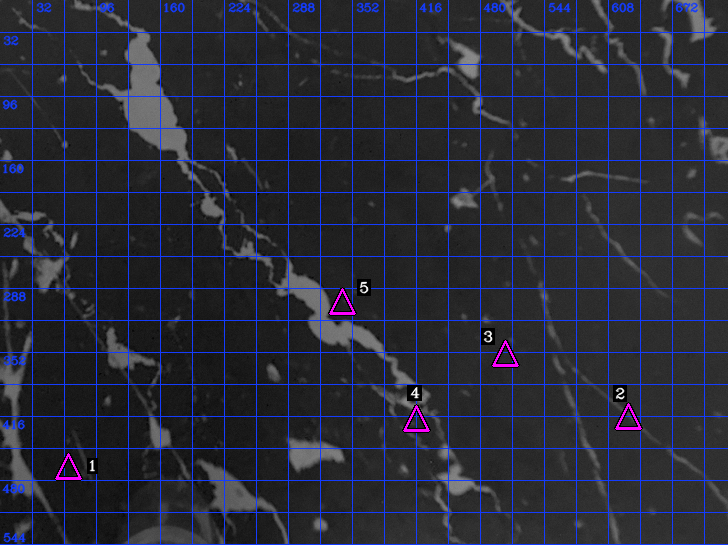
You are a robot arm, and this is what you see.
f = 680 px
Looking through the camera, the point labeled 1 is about 13.3 cm away.
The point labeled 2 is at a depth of 15.8 cm.
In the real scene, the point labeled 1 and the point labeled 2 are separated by 11.2 cm, point to point.
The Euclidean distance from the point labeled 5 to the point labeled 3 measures 3.4 cm.
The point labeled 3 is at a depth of 15.4 cm.
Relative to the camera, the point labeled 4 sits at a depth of 14.9 cm.
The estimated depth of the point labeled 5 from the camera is 14.8 cm.
